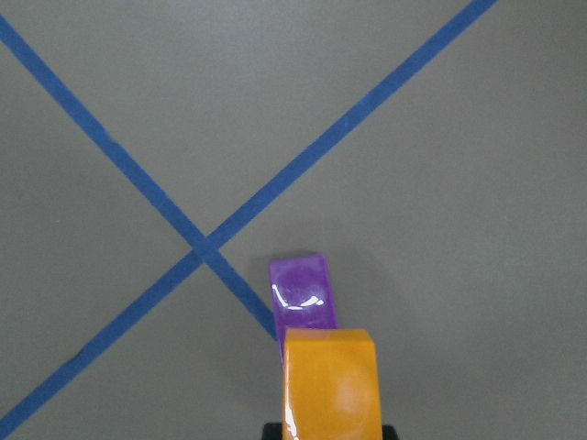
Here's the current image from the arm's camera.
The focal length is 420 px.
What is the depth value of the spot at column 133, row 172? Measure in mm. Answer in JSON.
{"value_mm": 244}

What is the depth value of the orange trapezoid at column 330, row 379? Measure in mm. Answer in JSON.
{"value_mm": 146}

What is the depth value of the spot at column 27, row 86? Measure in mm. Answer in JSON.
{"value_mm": 244}

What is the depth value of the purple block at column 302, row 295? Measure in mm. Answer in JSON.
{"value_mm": 226}

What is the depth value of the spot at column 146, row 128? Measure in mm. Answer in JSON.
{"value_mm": 244}

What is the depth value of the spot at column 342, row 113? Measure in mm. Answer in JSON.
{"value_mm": 245}

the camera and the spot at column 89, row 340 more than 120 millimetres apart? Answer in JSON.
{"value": true}

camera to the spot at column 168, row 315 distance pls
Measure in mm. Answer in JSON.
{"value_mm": 243}

